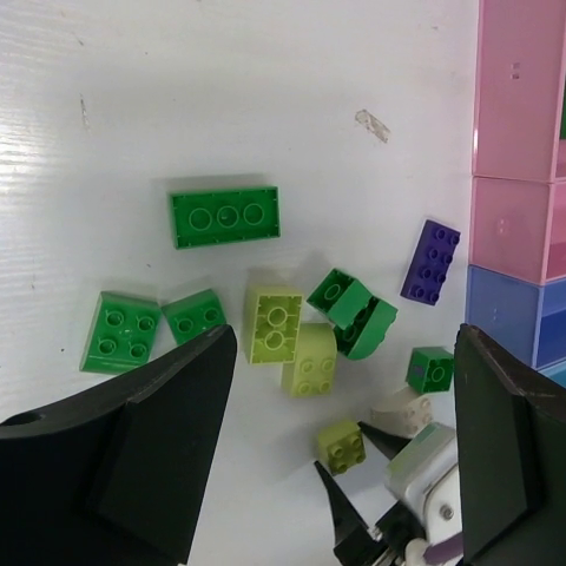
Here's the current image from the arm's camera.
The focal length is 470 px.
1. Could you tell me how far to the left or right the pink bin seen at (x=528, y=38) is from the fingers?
Should be 0.126 m right.
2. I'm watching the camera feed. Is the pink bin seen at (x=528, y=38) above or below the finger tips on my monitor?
The pink bin seen at (x=528, y=38) appears above the finger tips in the picture.
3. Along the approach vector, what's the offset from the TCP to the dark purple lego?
Something like 0.172 m.
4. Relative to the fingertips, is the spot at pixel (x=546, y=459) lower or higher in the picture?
In the picture, the spot at pixel (x=546, y=459) appears lower than the fingertips.
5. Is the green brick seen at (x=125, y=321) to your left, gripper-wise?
Yes.
